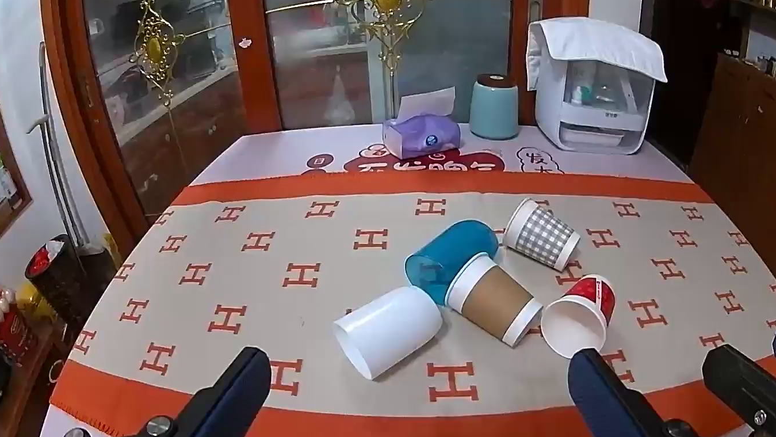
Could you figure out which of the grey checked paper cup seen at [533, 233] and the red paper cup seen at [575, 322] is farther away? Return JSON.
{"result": "grey checked paper cup"}

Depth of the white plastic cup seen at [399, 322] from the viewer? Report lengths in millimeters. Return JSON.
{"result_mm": 321}

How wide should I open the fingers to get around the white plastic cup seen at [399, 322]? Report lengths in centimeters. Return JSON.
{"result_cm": 6.1}

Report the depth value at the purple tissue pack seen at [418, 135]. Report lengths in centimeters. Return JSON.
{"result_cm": 66.9}

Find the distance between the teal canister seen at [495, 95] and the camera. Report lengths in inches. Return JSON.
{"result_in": 27.2}

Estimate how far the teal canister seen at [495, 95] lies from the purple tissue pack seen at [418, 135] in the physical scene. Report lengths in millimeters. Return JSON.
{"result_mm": 196}

